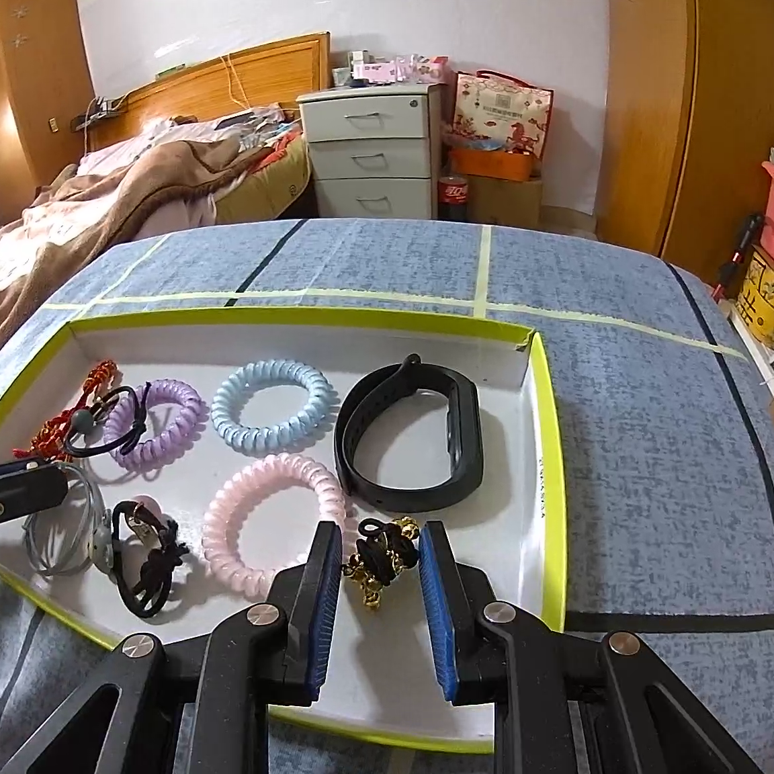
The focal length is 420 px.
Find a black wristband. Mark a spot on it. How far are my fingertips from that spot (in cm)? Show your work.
Where the fingertips would meet: at (379, 546), depth ≈ 12.9 cm
Black wristband: at (381, 388), depth ≈ 16.2 cm
Forward = object depth - fingertip depth = 16.2 - 12.9 = 3.3 cm
Right of the fingertips ≈ 0.1 cm
Down from the fingertips ≈ -5.4 cm
Total distance = sqrt(forward^2 + right^2 + down^2) = sqrt(3.3^2 + 0.1^2 + (-5.4)^2) = 6.3 cm
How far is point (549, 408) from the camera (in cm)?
13.1
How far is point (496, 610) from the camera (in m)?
0.077
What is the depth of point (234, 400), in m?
0.180
